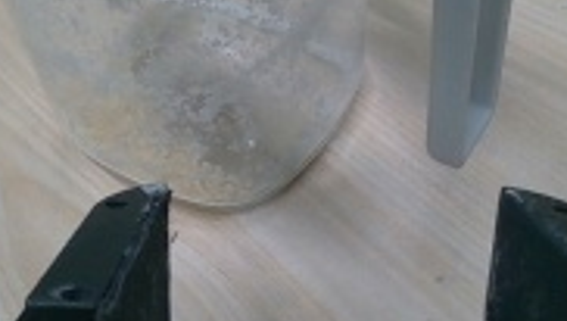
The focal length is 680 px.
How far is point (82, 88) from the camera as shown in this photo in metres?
0.147

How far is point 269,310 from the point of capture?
0.493ft

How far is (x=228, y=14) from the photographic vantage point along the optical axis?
12.3 cm

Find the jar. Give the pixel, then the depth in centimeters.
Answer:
(182, 45), 12.7 centimeters

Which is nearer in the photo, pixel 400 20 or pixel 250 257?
pixel 250 257

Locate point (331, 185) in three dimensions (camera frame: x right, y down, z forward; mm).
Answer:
(12, 6, 172)

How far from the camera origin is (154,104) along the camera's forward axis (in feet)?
0.462

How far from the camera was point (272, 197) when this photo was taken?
0.557 feet

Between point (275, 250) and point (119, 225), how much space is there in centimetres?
7.8

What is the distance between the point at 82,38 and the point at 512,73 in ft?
0.395

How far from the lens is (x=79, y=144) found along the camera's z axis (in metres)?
0.176

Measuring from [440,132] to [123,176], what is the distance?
0.268 ft

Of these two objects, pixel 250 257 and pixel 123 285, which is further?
pixel 250 257

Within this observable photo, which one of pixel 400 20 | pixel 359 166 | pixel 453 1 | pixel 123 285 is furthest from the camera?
pixel 400 20

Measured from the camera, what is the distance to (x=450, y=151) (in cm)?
14.2

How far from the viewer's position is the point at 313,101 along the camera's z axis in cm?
15.7

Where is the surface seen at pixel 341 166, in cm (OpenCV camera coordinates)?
(1.5, 0.2, 17.5)
